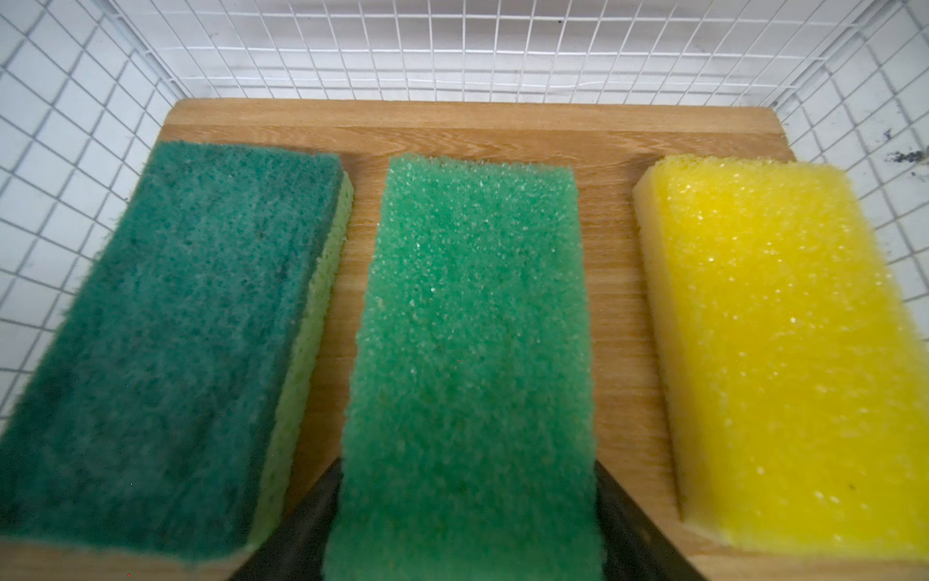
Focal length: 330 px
1. Which way do you tap the dark green sponge located at <166, 332>, right or left in this view, to close the gap between it and the light green sponge located at <472, 311>?
Options: left | right
right
2. Assuming the lens faces north, is the dark green sponge located at <166, 332> west or east of the light green sponge located at <472, 311>?
Options: west | east
west
